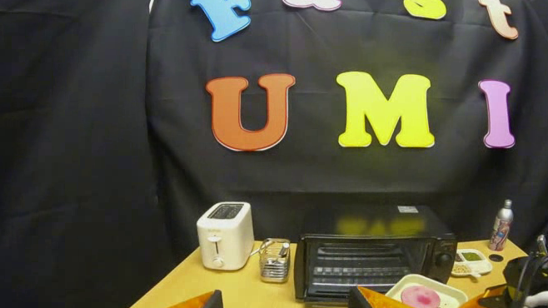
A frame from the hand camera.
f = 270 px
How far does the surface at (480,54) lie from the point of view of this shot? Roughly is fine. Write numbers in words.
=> seven hundred fifteen millimetres
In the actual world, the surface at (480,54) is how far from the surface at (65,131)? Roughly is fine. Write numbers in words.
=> one thousand four hundred seven millimetres
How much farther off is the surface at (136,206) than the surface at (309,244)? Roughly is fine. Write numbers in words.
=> three hundred thirty-seven millimetres
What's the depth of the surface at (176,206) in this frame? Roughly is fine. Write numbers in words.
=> nine hundred thirty-three millimetres
